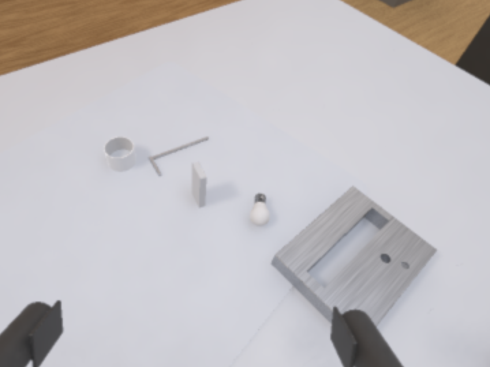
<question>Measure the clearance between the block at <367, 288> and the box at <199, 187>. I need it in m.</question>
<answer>0.091 metres</answer>
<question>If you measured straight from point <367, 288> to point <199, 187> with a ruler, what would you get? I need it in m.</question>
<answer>0.178 metres</answer>
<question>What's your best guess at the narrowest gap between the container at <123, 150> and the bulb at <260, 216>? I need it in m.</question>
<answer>0.143 metres</answer>
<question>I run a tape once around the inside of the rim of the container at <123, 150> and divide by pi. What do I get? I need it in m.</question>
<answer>0.031 metres</answer>
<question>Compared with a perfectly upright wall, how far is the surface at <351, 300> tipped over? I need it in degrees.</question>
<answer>90 deg</answer>
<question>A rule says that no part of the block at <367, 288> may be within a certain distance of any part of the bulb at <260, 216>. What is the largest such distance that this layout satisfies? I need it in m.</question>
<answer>0.031 metres</answer>
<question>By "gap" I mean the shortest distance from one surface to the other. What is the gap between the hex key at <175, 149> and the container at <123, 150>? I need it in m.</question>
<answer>0.014 metres</answer>
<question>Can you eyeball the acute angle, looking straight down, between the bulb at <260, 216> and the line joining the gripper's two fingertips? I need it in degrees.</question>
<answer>85 deg</answer>
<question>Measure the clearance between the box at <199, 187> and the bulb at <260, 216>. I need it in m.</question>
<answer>0.048 metres</answer>
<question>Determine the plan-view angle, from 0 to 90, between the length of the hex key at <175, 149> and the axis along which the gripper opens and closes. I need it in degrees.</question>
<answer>31 deg</answer>
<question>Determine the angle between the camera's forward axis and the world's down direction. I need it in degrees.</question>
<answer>37 deg</answer>
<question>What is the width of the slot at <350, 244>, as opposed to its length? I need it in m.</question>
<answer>0.021 metres</answer>
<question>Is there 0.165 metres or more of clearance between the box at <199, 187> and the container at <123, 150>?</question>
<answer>no</answer>
